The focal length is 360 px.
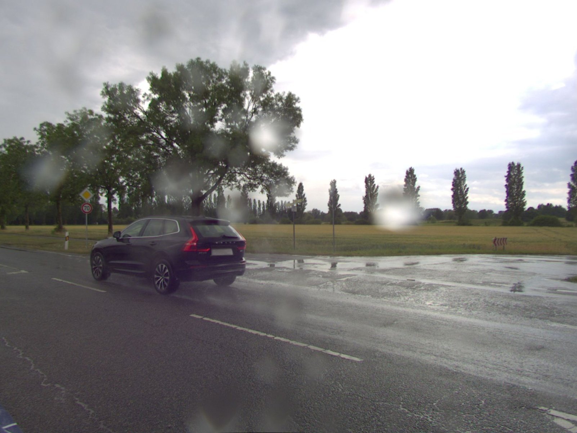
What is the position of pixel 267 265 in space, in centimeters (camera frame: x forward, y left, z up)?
(641, 38, -85)

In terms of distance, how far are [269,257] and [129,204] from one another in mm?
25777

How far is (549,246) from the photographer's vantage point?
28.0 m

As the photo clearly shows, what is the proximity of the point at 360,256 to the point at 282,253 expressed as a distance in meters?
12.3

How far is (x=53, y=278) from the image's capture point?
9.39 meters

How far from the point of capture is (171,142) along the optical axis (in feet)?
81.1

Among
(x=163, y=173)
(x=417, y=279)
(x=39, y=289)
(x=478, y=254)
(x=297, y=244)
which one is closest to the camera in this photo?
(x=39, y=289)

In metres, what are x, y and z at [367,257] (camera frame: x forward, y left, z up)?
(18.37, -3.93, -2.02)

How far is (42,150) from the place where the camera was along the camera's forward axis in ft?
126

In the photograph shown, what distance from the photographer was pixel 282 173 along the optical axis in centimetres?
2269

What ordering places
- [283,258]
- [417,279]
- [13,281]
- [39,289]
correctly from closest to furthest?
[283,258]
[39,289]
[13,281]
[417,279]

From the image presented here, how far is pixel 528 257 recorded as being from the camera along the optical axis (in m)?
24.1

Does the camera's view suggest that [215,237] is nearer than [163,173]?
Yes

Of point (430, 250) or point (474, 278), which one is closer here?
point (474, 278)

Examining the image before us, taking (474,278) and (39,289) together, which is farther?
(474,278)

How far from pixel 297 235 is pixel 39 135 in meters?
37.4

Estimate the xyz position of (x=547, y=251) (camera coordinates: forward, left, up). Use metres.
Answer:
(24.43, -16.68, -2.20)

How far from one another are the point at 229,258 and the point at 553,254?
25408mm

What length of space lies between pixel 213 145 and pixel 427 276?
1568 cm

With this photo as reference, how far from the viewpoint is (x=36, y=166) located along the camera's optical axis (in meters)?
36.7

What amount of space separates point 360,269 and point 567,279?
6109mm

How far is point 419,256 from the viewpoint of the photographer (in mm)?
20413

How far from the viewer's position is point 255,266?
6.25 meters
